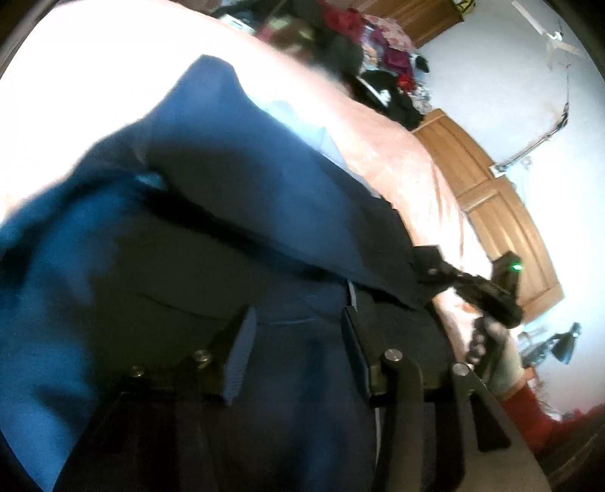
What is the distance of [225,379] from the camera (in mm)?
64

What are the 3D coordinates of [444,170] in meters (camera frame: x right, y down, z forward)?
(0.946, -0.528, 1.240)

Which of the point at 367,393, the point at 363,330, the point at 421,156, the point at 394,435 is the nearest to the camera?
the point at 394,435

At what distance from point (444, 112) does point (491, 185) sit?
71.7cm

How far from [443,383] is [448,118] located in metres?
1.91

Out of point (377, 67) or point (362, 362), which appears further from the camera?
point (377, 67)

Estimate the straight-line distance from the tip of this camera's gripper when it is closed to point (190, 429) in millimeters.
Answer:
93

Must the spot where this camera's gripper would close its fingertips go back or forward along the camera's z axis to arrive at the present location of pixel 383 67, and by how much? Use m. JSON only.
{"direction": "forward", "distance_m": 1.153}

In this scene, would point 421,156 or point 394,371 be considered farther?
point 421,156

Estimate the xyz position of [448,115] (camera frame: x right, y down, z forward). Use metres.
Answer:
(1.114, -1.015, 1.264)

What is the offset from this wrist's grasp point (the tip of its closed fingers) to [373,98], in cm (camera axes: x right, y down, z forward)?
(51.1, -108.2, 116.2)

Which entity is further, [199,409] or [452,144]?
[452,144]

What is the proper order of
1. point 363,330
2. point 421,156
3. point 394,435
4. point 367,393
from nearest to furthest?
point 394,435
point 367,393
point 363,330
point 421,156

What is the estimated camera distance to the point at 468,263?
2.470ft

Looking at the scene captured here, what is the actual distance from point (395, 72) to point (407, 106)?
0.34 meters

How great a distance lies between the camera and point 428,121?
1370 millimetres

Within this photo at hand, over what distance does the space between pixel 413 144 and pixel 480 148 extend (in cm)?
55.2

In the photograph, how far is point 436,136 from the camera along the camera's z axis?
1317 millimetres

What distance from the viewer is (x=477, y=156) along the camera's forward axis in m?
1.09

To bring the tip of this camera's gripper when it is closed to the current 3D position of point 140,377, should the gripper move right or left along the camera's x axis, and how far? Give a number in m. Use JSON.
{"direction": "left", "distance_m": 0.052}

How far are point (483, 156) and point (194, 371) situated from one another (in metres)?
1.70

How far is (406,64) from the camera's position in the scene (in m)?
1.26

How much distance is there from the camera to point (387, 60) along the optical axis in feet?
4.08

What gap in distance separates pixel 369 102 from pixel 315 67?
0.45m

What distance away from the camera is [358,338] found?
90 millimetres

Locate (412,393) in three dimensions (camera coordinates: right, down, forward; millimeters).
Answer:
(34, 43, 55)

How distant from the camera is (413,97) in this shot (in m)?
1.34
